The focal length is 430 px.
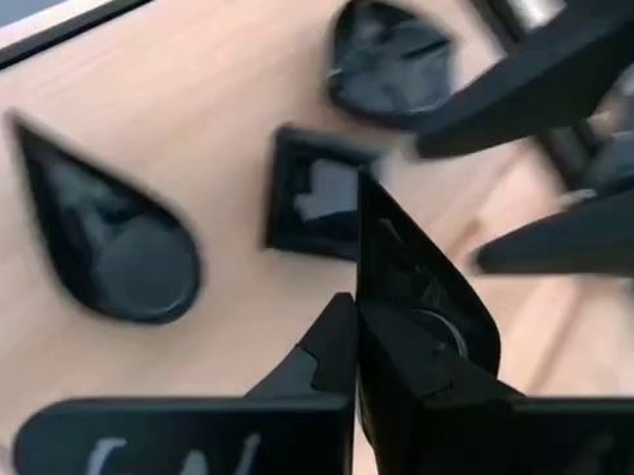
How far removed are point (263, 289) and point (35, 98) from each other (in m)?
0.138

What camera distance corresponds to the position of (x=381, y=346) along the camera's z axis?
78 mm

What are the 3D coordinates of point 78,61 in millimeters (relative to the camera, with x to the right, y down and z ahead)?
(-113, -84, 203)

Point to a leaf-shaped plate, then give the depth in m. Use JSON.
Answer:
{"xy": [388, 73], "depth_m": 0.251}

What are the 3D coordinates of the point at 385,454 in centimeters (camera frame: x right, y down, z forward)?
(1.3, 4.0, 7.9)

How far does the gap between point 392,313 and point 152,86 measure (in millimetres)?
184

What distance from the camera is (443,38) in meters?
0.273

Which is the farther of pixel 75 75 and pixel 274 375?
pixel 75 75

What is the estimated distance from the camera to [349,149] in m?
0.235

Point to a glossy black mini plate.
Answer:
(423, 297)

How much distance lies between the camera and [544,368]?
0.367m

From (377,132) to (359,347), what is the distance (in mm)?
209

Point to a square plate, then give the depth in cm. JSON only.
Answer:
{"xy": [315, 209], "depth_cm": 22.4}

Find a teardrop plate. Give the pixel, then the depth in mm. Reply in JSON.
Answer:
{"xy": [110, 244], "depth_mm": 179}

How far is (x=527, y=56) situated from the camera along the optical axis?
0.109 meters

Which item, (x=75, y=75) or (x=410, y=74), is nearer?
(x=75, y=75)

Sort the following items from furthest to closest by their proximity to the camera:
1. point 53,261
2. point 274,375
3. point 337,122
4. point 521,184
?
point 521,184, point 337,122, point 53,261, point 274,375

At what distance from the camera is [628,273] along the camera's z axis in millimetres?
107

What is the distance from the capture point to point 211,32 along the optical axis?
23.6 cm

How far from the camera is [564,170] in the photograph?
1.366 feet

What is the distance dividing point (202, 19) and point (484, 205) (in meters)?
0.264
